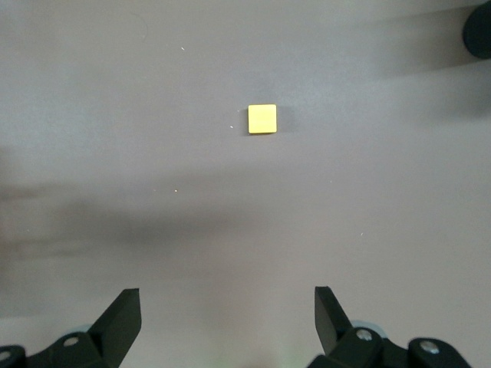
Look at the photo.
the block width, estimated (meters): 0.054
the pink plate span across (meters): pink plate not found
